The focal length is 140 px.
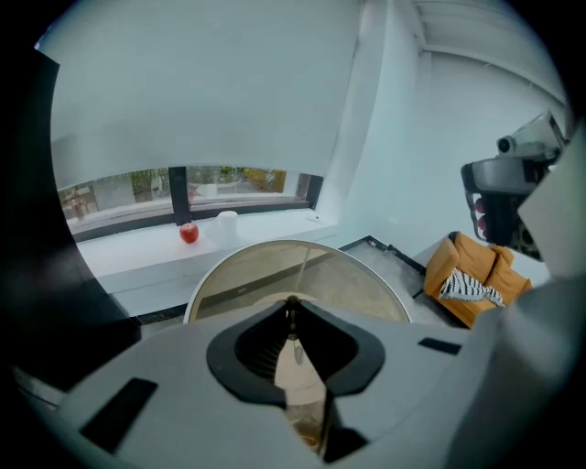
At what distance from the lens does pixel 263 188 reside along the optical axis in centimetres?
104.6

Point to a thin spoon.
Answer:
(295, 347)

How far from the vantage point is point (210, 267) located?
0.514 m

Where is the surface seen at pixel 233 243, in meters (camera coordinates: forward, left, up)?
(0.575, 0.265, -0.039)

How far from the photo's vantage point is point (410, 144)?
1.129 meters

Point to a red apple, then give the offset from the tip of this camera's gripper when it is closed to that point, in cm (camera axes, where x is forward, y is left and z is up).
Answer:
(189, 234), offset (37.2, 42.6, 5.4)

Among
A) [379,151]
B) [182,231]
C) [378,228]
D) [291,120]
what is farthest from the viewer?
[378,228]

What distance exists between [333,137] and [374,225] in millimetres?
1236

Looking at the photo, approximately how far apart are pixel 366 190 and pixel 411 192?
0.835 m

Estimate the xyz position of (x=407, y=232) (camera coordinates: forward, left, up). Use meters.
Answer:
(1.418, -1.403, 0.026)

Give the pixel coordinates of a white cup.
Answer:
(226, 221)

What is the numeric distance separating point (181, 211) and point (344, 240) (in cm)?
123.1

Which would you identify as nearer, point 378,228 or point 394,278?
point 394,278

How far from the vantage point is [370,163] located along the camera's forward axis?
0.854m

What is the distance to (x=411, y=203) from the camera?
1.320 m

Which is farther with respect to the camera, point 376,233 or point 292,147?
point 376,233

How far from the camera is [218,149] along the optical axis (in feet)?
1.591

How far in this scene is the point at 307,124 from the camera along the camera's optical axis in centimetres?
64.7

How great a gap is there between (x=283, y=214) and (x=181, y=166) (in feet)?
2.113

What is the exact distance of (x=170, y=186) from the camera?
464mm
